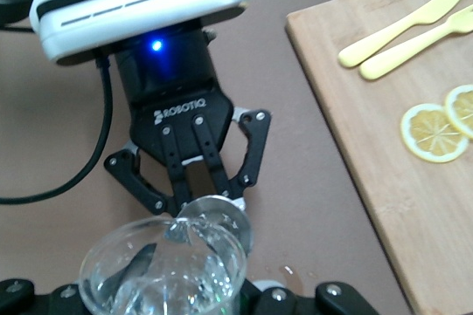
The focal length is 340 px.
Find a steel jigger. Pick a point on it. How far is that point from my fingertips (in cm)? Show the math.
Where the fingertips would meet: pixel (183, 262), depth ≈ 16.4 cm
Steel jigger: pixel (217, 215), depth ≈ 20.0 cm
Ahead = object depth - fingertip depth = 20.0 - 16.4 = 3.6 cm
Right of the fingertips ≈ 1.8 cm
Down from the fingertips ≈ -1.4 cm
Total distance = √(ahead² + right² + down²) = √(3.6² + 1.8² + (-1.4)²) = 4.3 cm
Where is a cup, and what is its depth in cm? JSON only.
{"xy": [162, 285], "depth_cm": 12.3}
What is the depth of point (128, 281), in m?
0.12
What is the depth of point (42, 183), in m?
0.38
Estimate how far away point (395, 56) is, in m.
0.34
